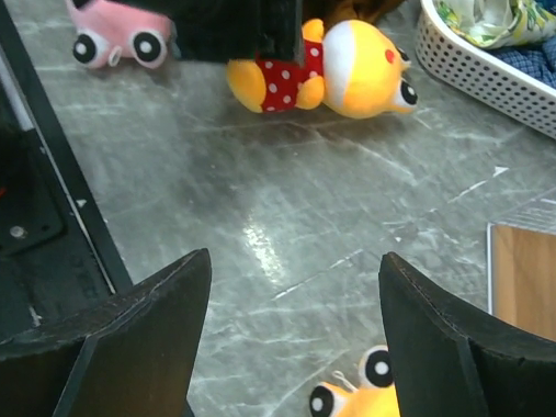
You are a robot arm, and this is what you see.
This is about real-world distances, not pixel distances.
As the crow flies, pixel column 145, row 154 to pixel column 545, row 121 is 0.452 m.
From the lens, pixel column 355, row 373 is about 0.402 m away.
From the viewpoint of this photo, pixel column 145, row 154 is 0.452 m away.
